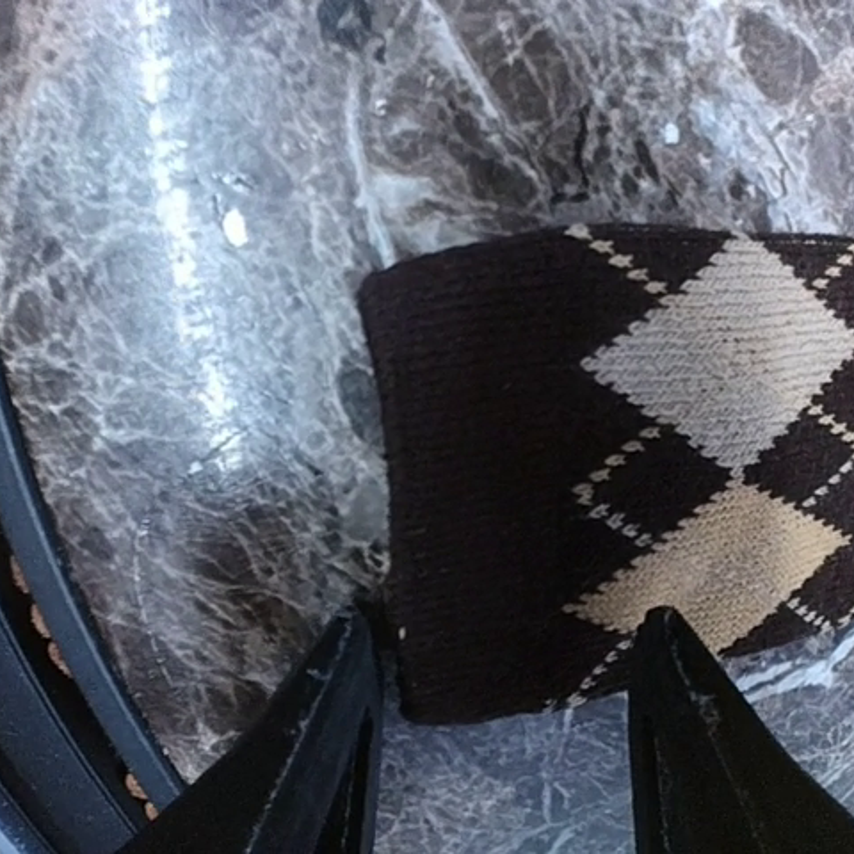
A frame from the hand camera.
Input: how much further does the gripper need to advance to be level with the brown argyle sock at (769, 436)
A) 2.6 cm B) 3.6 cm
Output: A
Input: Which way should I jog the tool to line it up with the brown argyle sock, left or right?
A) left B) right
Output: B
